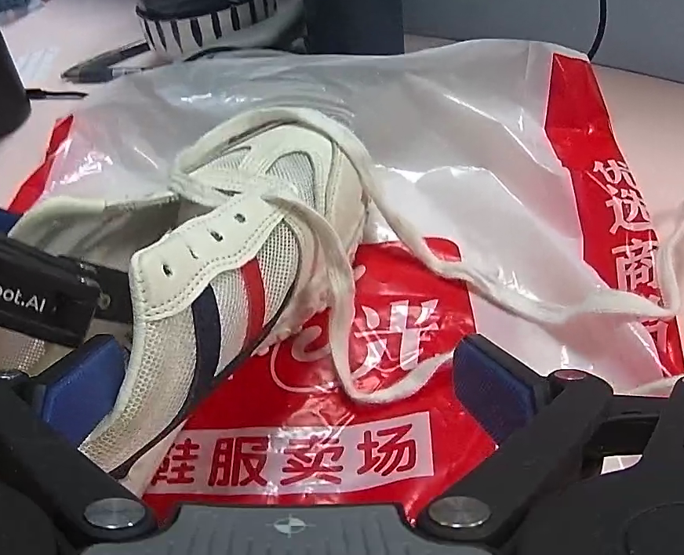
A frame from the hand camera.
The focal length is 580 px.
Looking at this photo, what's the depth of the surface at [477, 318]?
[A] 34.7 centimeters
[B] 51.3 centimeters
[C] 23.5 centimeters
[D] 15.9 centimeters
[C]
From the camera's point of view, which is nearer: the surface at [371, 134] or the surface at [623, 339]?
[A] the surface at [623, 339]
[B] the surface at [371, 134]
[A]
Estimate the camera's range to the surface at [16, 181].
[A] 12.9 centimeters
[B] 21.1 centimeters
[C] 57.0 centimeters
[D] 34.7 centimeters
[D]
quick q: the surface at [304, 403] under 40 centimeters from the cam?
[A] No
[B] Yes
[B]
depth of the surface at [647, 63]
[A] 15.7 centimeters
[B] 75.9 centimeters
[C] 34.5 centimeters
[C]
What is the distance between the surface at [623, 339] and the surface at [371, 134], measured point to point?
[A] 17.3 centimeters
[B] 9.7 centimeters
[A]
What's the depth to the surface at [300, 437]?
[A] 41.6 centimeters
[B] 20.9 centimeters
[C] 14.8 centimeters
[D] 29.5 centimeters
[B]
